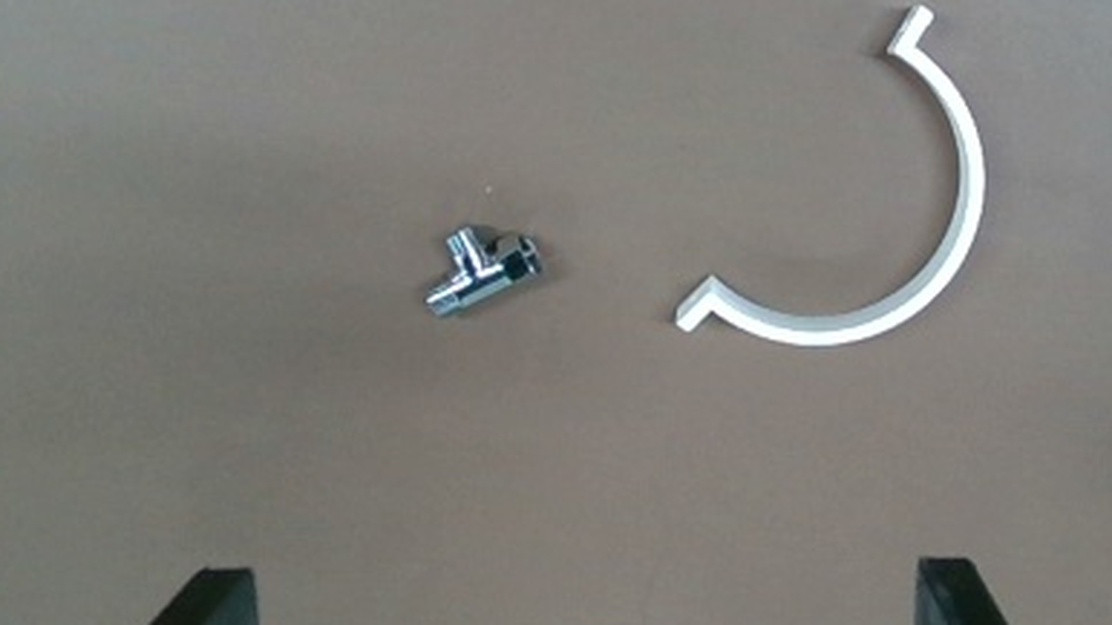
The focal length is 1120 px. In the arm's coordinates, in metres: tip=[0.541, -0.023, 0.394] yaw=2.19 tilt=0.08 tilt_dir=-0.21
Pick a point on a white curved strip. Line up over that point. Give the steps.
White curved strip: pixel (810, 329)
Spot straight below the gripper: (687, 181)
Offset right in the picture ≈ 0.060 m
Offset up in the picture ≈ -0.074 m
Picture right, in the arm's axes = (cos(yaw), sin(yaw)) = (cos(2.19), sin(2.19)) = (-0.580, 0.814)
Picture up, in the arm's axes = (-sin(yaw), cos(yaw)) = (-0.814, -0.580)
Move = offset right · picture right + offset up · picture up = 0.060 · (-0.580, 0.814) + (-0.074) · (-0.814, -0.580) = (0.025, 0.092) m
New position = tip + move = (0.541, -0.023) + (0.025, 0.092) = (0.566, 0.069) m
Length of the move = √(0.025² + 0.092²) = 0.095 m
Lined up before the move (within 0.02 m)? 0.095 ≥ 0.02, so no
